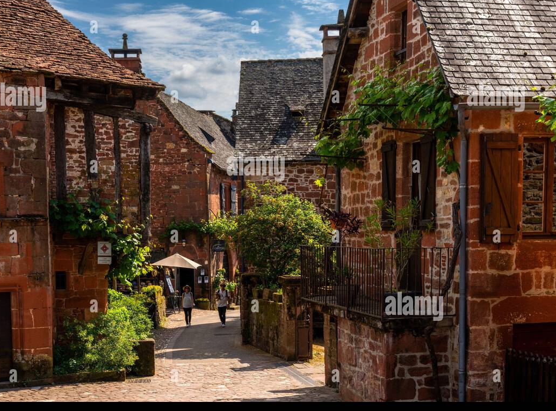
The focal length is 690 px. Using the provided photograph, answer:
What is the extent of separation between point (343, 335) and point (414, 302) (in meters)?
2.59

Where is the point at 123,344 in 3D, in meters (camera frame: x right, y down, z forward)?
(-3.25, 2.92, 14.41)

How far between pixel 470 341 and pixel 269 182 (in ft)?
43.7

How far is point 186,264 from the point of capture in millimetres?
24811

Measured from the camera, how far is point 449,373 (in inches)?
401

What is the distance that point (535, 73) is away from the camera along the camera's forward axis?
9713 millimetres

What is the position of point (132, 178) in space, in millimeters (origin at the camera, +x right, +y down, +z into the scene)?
(-5725, -1050, 26969)

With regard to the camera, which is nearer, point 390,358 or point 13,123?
point 390,358

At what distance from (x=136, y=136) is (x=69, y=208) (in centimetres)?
1243

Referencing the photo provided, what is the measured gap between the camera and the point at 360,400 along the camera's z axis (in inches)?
447

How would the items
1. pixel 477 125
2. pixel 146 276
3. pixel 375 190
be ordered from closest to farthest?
pixel 477 125 < pixel 375 190 < pixel 146 276

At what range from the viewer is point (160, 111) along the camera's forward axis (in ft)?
92.8

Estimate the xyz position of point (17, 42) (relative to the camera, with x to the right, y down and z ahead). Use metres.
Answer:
(-5.50, -3.45, 14.29)

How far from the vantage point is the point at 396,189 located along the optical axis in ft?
38.6

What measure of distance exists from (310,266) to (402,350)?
3079mm

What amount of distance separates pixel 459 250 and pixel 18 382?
8.90 metres

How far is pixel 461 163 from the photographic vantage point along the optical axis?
962cm

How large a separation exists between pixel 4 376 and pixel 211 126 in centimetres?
2744

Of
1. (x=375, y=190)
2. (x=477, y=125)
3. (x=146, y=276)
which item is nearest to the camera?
(x=477, y=125)

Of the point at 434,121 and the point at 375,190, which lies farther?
the point at 375,190

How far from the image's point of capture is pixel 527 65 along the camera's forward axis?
9.79 meters

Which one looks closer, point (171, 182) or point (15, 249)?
point (15, 249)

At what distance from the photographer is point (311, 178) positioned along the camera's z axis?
84.9 ft
